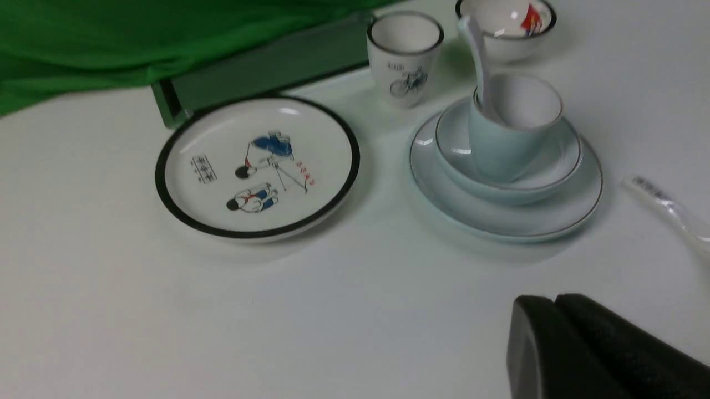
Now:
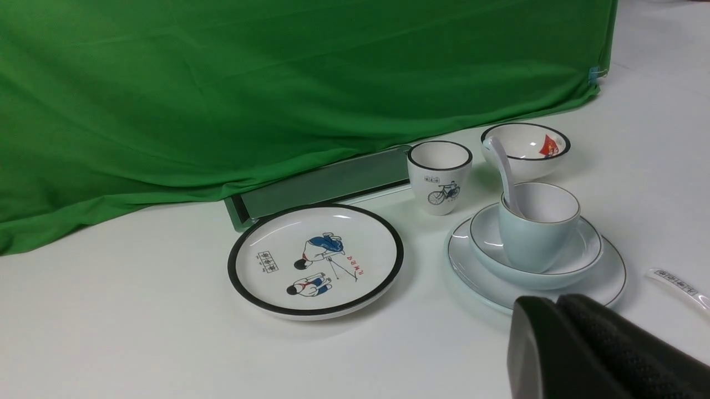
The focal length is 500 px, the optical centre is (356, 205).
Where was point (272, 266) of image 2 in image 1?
[209, 174]
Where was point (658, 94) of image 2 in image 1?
out of view
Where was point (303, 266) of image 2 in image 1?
[245, 174]
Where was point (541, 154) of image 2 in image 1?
[522, 29]
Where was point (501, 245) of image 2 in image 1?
[469, 151]
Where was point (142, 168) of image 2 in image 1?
[43, 47]
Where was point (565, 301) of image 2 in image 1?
on the gripper
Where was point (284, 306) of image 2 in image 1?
[223, 226]
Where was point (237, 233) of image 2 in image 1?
[168, 130]
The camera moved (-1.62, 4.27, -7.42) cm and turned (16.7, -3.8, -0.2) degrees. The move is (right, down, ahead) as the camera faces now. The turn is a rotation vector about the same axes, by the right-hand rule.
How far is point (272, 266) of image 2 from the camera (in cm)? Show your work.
In image 1: (209, 174)
Lens distortion: small
With the camera's turn undone = (209, 174) rotated by (-16.7, 3.8, 0.2) degrees = (241, 321)
Parallax in y = 321 - 266 = 55 px
Pixels from centre = 321 - 205 = 116 px
Depth = (focal length * move down - pixels from centre * move ahead) / parallax = (500 * 4.27 - 116 * (-7.42)) / 55 = (2135 - (-860.72)) / 55 = 2995.72 / 55 = 54.5 cm
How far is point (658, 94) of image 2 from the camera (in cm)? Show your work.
In image 1: out of view, so can't triangulate
Estimated depth ~ 91.9 cm
